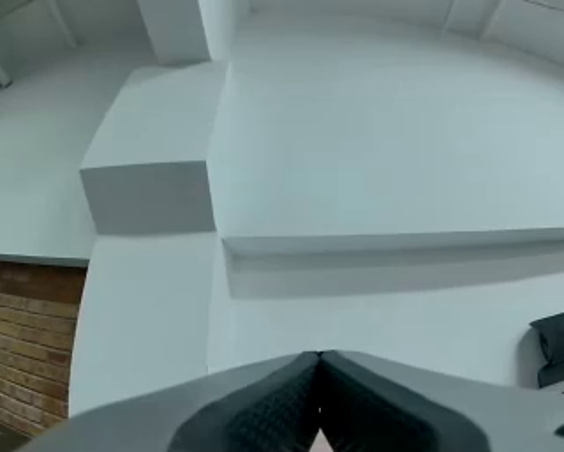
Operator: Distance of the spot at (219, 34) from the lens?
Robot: It's 99.7 cm away.
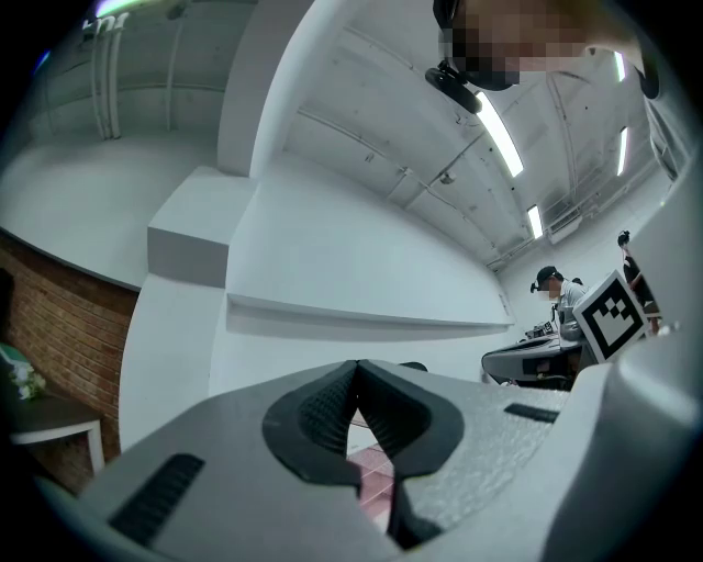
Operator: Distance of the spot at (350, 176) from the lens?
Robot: It's 180.7 cm away.
